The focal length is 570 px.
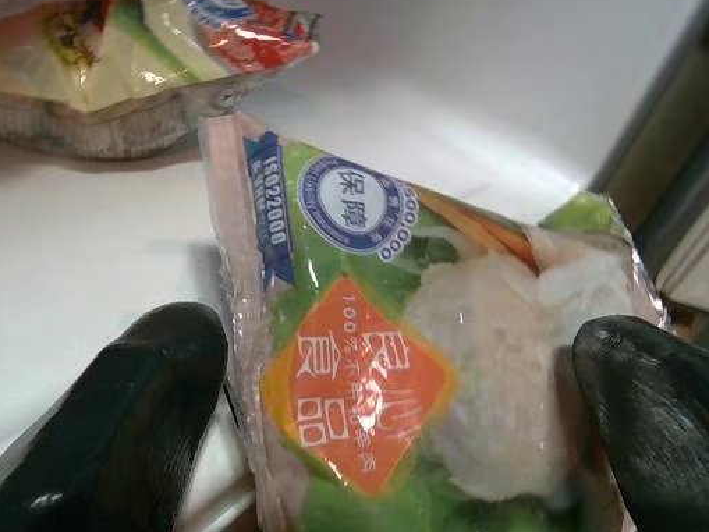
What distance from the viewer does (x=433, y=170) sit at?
21.6 centimetres

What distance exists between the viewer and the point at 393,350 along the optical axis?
97mm

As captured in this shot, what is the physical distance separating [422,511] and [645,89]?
202mm

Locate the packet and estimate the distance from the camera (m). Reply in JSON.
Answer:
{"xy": [424, 396], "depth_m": 0.094}

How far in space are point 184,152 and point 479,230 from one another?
0.099 meters

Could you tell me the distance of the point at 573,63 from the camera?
0.232m

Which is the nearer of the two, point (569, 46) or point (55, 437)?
point (55, 437)

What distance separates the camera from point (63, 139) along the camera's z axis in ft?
0.473

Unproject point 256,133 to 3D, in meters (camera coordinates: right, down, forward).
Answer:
(-0.020, -0.027, 0.116)

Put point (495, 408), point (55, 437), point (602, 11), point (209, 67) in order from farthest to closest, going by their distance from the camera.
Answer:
point (602, 11) → point (209, 67) → point (495, 408) → point (55, 437)

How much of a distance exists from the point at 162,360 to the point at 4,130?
0.100 metres

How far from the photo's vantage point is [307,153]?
113 mm

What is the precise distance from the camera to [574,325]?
113 millimetres

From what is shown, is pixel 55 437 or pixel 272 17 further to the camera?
pixel 272 17

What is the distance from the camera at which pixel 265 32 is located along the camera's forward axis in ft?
0.519

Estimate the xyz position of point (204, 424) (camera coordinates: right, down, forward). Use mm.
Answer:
(-24, 26, 90)

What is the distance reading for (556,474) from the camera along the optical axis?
0.317 ft

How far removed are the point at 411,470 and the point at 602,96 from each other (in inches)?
7.78
